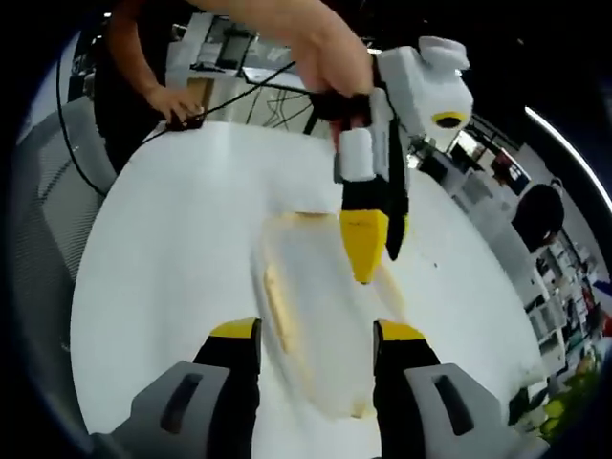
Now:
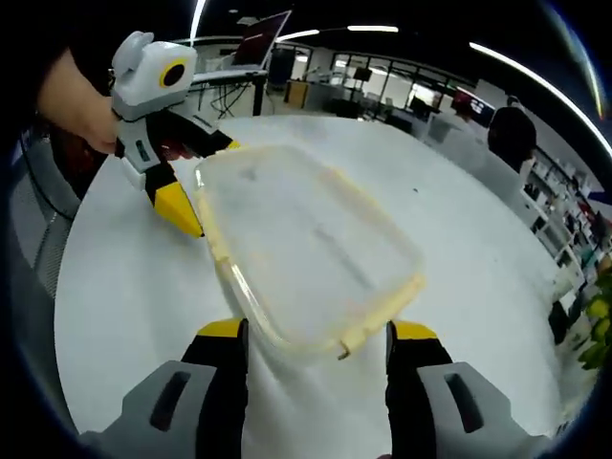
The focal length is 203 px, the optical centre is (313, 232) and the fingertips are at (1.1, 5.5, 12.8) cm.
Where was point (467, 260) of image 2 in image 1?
[455, 342]
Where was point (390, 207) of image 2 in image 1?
[409, 282]
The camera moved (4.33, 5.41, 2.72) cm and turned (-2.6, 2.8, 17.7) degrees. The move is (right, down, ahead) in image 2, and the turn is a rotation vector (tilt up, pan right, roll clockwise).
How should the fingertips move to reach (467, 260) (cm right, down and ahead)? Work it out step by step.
Same point in image 1: (455, 342)
Lens distortion: too large to triangulate
Depth by eye: about 23.0 cm
Right of the camera: about 22.2 cm
Down from the camera: about 4.0 cm
Offset = (right, down, depth) - fingertips = (22.2, 4.0, 23.0) - (1.1, 5.5, 12.8) = (21.1, -1.5, 10.2) cm
Would the fingertips close on that exact spot? no
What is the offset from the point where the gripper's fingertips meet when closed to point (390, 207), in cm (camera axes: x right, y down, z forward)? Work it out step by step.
Same point in image 1: (409, 282)
Lens distortion: too large to triangulate
Depth by eye: about 28.1 cm
Right of the camera: about 11.3 cm
Down from the camera: about -3.6 cm
Offset = (right, down, depth) - fingertips = (11.3, -3.6, 28.1) - (1.1, 5.5, 12.8) = (10.2, -9.1, 15.3) cm
Would the fingertips close on that exact spot? no
